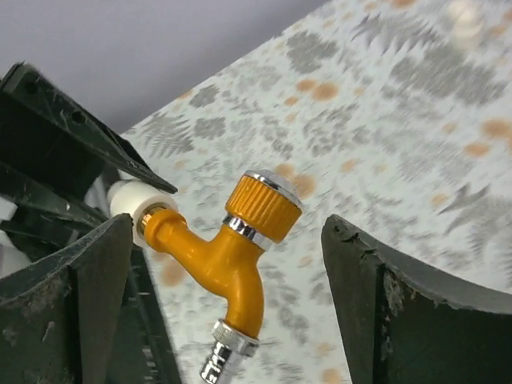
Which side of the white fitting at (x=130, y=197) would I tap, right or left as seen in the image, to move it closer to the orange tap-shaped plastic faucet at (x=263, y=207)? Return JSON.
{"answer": "left"}
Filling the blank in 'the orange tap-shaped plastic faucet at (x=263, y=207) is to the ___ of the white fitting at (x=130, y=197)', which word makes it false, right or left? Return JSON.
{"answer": "left"}
